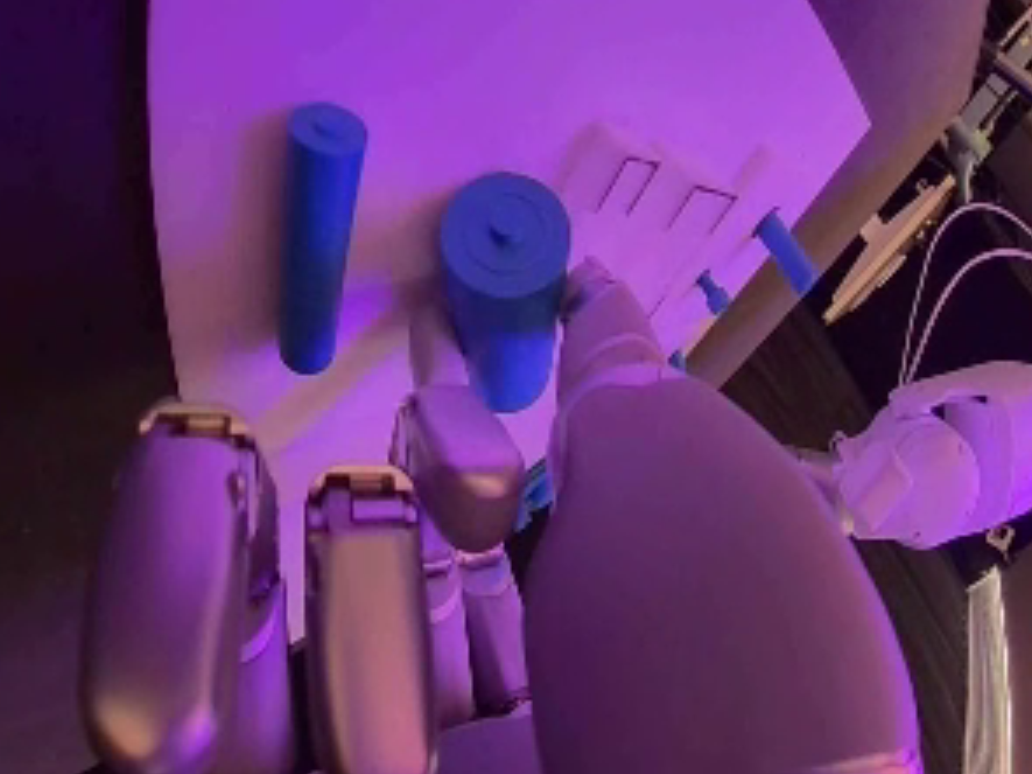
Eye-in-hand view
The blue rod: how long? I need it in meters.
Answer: 0.048 metres.
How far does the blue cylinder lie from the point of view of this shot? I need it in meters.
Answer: 0.107 metres.
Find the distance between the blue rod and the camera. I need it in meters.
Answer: 0.076 metres.
